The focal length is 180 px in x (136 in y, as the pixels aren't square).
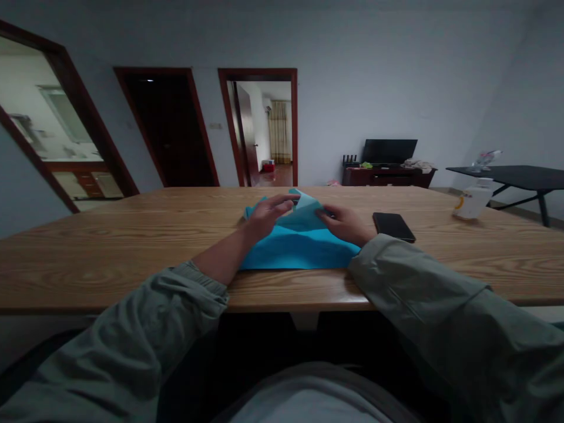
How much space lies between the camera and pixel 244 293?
0.299 meters

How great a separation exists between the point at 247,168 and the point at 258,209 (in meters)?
2.625

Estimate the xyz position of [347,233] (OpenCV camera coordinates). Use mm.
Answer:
(118, 52, 321)

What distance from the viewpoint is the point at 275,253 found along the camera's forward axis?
0.378 m

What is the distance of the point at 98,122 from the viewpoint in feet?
6.063

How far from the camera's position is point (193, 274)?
253 millimetres

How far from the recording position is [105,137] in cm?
190.0

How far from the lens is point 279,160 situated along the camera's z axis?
566.3 centimetres

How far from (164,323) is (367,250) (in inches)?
11.03

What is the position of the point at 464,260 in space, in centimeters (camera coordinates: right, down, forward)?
(35.4, 12.8, 32.5)

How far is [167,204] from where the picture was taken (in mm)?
698

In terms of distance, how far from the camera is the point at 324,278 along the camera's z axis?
308mm

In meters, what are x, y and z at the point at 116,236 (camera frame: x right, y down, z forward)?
(-0.397, 0.079, 0.487)

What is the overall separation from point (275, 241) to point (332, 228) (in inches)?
5.70

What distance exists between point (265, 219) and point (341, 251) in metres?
0.185

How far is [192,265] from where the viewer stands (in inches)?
10.40
